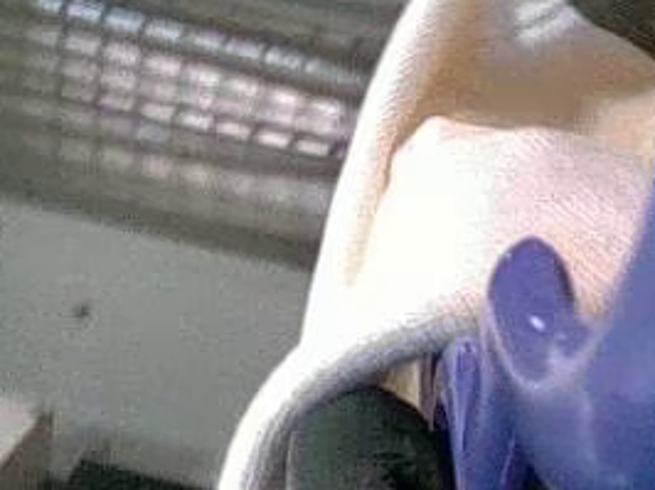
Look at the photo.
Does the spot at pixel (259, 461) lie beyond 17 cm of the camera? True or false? false
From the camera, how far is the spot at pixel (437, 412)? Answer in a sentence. That's 8.1 cm.
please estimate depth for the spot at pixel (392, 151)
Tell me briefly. Looks like 14.3 cm.
